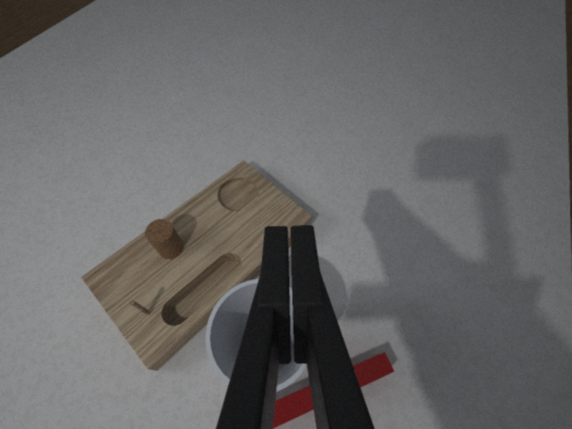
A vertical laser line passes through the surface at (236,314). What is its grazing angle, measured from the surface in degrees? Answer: 7
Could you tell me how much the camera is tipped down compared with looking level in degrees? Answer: 59
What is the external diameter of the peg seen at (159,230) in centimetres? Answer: 2.5
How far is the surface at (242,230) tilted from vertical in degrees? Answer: 90
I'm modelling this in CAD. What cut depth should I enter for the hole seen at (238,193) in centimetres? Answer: 0.6
